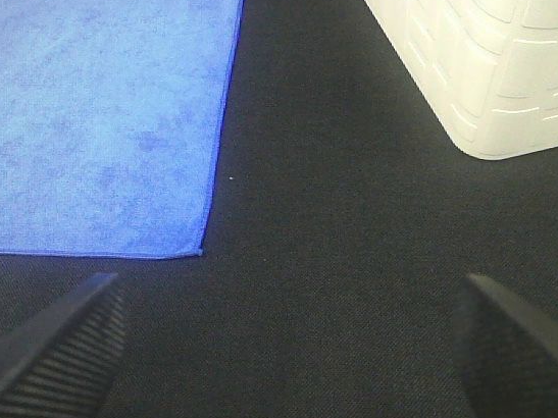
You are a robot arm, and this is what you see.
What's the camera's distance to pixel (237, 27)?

552 millimetres

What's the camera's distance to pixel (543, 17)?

284 millimetres

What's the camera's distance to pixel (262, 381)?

337 millimetres

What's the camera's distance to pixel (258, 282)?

378 millimetres

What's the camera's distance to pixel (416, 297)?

359 millimetres

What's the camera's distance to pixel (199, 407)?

333 millimetres

